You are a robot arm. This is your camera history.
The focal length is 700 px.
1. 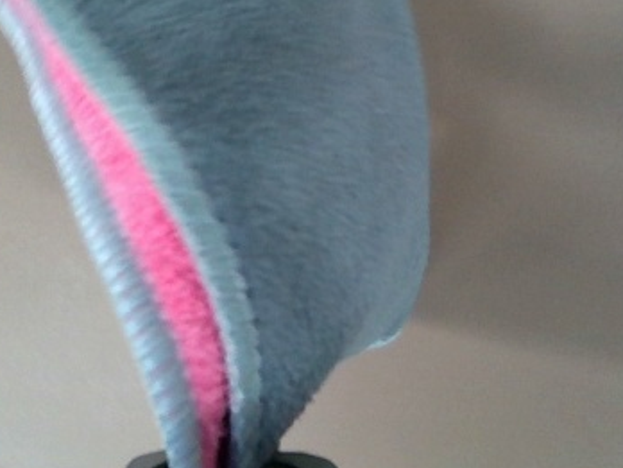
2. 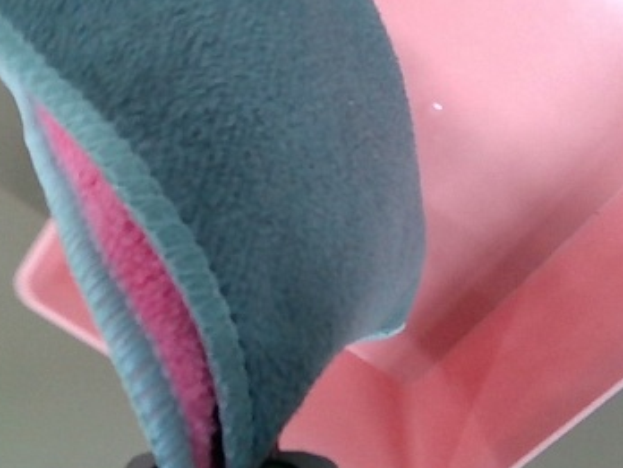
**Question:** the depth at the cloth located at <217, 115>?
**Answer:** 0.124 m

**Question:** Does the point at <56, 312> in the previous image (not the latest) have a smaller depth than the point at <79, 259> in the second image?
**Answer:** No

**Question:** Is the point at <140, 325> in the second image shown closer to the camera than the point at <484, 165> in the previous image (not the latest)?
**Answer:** Yes

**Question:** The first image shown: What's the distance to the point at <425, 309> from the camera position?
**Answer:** 0.311 m

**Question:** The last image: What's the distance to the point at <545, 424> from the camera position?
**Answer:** 0.326 m

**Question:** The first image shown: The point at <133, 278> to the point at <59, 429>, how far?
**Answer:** 0.310 m

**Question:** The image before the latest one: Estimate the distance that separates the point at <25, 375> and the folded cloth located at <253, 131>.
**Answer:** 0.301 m

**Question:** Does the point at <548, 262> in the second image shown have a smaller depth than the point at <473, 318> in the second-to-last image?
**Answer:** No

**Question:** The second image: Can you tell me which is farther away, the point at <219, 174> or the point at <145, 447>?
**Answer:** The point at <145, 447>

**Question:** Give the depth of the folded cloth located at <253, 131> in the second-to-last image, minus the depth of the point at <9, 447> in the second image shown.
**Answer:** -0.360 m

